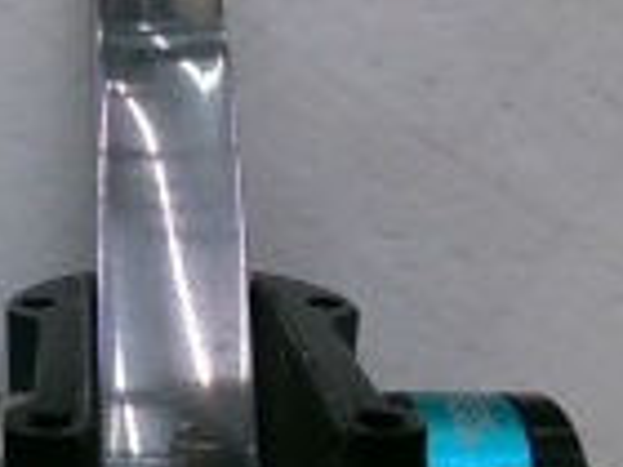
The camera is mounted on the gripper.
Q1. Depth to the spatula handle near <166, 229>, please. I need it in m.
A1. Roughly 0.106 m.

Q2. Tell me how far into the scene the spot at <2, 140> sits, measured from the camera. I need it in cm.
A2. About 12.5 cm.

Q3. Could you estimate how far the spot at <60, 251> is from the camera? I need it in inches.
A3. I'd say 4.7 in.

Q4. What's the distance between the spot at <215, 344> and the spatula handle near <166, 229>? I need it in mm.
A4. Straight line: 17 mm.

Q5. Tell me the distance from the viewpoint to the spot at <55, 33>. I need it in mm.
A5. I'd estimate 133 mm.

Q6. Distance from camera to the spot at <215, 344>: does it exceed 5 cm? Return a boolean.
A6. true

